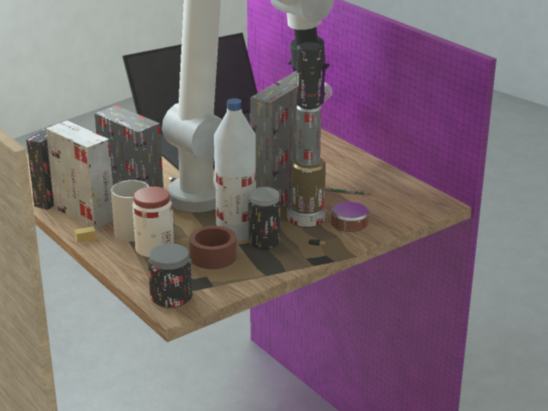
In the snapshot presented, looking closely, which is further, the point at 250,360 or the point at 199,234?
the point at 250,360

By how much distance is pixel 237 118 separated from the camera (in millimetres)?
2205

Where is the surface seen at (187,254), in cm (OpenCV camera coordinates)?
(-16.9, 9.6, 206.3)

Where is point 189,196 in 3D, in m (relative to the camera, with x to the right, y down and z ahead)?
(-0.193, -0.021, 2.423)

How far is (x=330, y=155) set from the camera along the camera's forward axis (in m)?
2.696

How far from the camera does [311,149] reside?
2290 mm

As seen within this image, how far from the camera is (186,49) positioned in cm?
229.0

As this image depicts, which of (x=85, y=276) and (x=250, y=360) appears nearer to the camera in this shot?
(x=250, y=360)

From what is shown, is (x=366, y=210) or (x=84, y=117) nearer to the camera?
(x=366, y=210)

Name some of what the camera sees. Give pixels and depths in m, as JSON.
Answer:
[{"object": "can", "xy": [308, 187], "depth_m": 2.320}]

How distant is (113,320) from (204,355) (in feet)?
1.234

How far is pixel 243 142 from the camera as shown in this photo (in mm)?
2209

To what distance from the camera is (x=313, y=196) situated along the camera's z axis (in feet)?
7.652

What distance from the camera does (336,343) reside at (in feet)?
10.119

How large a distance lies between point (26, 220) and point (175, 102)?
1137mm

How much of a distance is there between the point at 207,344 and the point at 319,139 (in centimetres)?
136.5

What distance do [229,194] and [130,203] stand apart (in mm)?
214

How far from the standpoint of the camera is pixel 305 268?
221.6 cm
